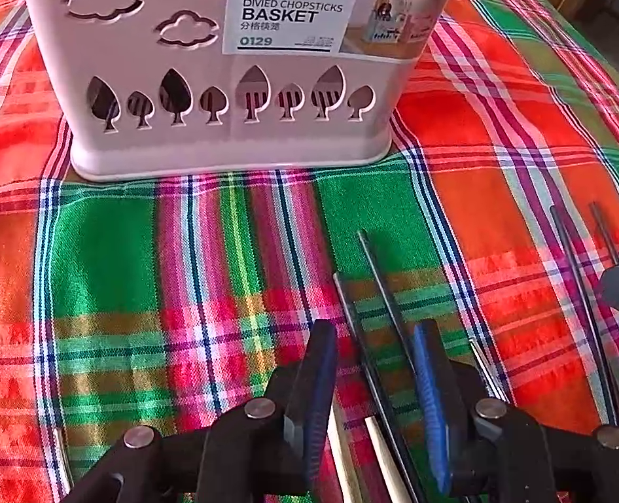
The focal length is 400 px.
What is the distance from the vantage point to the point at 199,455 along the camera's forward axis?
7.2 centimetres

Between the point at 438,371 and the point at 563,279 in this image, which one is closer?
the point at 438,371

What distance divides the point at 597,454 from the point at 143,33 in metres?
0.156

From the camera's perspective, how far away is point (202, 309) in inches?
5.22

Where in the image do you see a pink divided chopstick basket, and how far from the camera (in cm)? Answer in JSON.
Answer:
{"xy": [224, 52], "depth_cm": 11.5}

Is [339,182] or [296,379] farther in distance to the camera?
[339,182]

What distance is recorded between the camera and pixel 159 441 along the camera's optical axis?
0.073 meters

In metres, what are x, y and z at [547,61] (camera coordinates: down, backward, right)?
(-0.152, -0.252, 0.184)

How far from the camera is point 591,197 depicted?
7.27 inches

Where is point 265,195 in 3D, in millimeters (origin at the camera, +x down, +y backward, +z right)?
(-22, -156, -17)

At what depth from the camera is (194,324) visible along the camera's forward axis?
130 millimetres

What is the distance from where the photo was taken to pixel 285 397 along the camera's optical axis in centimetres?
8.4

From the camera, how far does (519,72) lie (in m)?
0.234

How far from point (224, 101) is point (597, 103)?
0.279 m

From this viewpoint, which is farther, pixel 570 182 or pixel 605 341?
pixel 570 182

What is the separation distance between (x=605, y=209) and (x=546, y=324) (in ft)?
0.311

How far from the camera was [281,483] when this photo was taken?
0.065 metres

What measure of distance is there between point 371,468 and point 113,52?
155mm
